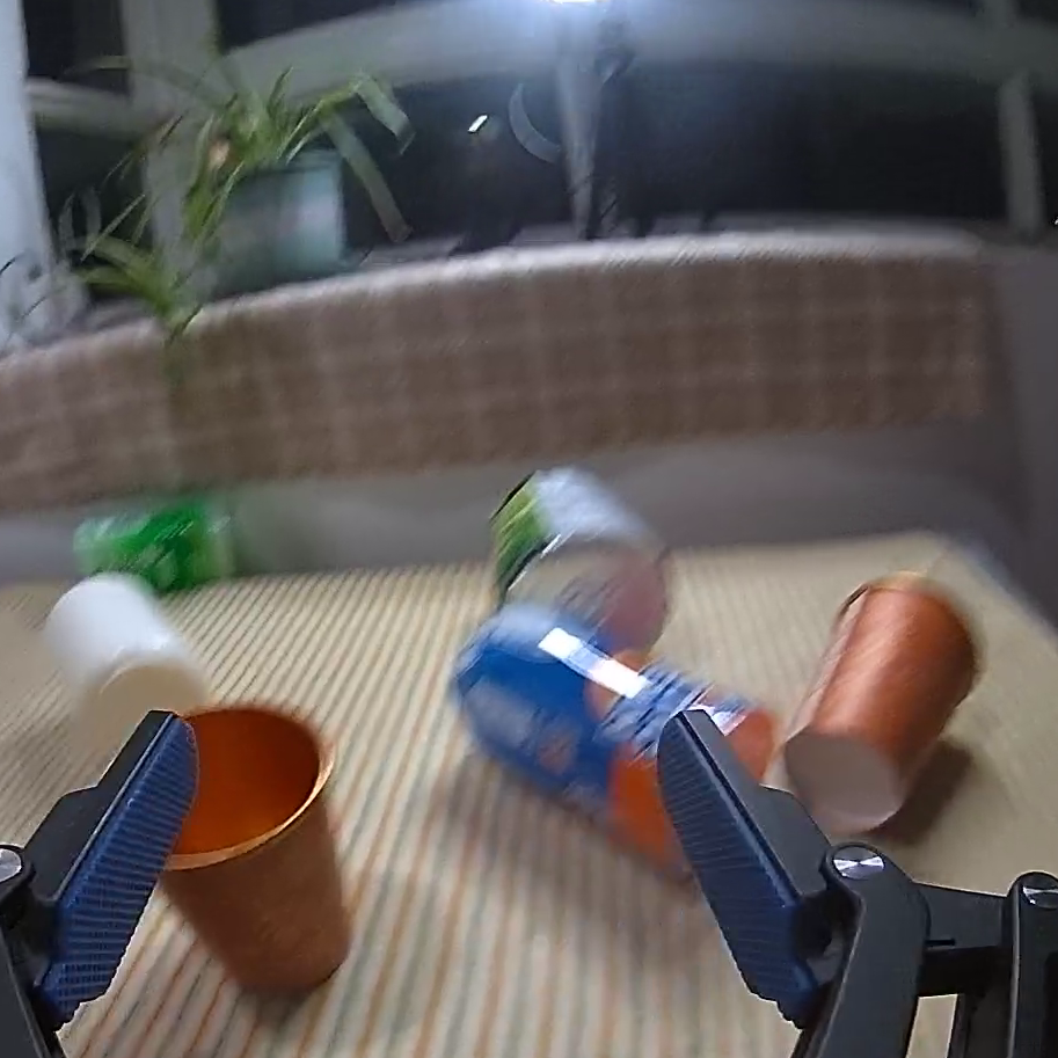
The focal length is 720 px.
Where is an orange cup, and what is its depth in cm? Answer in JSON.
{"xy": [252, 875], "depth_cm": 17.0}
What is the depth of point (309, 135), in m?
0.55
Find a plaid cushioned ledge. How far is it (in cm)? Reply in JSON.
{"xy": [560, 352], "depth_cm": 45.3}
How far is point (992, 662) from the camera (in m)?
0.28
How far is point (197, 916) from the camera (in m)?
0.18
